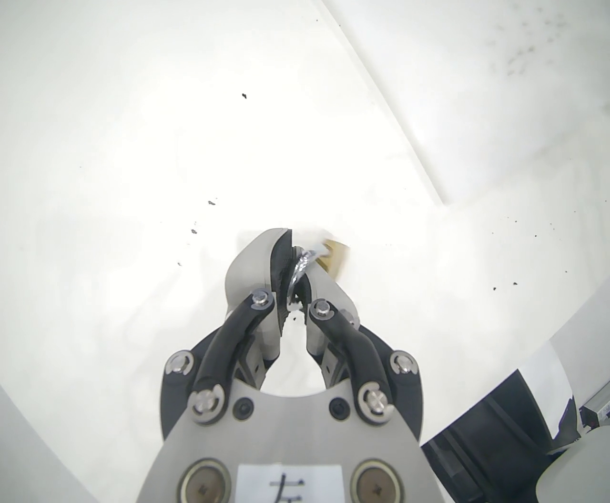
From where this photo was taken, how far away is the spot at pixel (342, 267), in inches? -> Looks like 6.6 in.
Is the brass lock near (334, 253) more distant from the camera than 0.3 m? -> No.
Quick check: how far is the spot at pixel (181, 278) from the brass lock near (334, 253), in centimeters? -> Around 11.2 cm.
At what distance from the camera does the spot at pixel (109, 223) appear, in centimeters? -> Looks like 15.7 cm.
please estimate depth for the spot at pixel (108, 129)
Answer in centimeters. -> 15.3 cm, roughly.
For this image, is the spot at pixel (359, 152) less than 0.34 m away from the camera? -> Yes.
